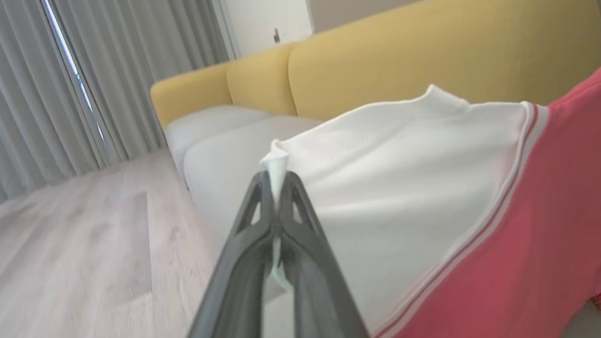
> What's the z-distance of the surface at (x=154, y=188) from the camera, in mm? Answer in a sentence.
The surface at (x=154, y=188) appears at a camera distance of 2136 mm.
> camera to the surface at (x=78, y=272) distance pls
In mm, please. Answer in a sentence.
Looking through the camera, the surface at (x=78, y=272) is about 1315 mm away.
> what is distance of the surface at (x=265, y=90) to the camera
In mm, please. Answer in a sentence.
The distance between the lens and the surface at (x=265, y=90) is 1900 mm.
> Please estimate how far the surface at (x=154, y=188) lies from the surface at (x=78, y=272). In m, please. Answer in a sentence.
Measured point to point, the surface at (x=154, y=188) and the surface at (x=78, y=272) are 0.878 m apart.
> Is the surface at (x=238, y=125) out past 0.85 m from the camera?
yep
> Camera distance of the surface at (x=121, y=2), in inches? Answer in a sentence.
The surface at (x=121, y=2) sits 115.4 in from the camera.
